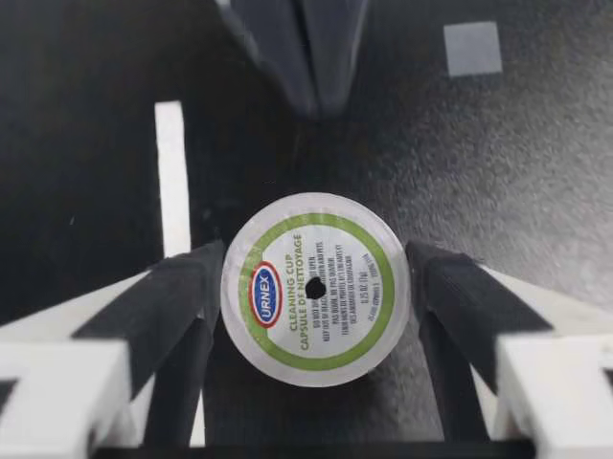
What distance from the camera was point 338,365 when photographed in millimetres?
126

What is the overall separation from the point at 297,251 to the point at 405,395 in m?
0.096

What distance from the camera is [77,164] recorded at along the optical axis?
0.208 metres

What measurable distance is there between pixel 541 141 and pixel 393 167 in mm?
53

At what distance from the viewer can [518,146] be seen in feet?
0.693

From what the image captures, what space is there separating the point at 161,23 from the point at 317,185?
0.079m

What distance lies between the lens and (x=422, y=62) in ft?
0.699

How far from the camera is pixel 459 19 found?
8.45 inches

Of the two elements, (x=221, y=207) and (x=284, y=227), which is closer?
(x=284, y=227)

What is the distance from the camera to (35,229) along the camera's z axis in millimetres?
206

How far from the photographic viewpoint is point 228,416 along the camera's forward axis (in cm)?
20.2

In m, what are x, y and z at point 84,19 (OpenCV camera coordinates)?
(-0.084, -0.072, 0.213)

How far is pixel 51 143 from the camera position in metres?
0.209

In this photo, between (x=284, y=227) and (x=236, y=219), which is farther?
(x=236, y=219)

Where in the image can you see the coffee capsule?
(313,290)

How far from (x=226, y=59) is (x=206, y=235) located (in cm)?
6.2

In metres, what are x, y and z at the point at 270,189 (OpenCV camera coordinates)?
(-0.019, -0.012, 0.208)
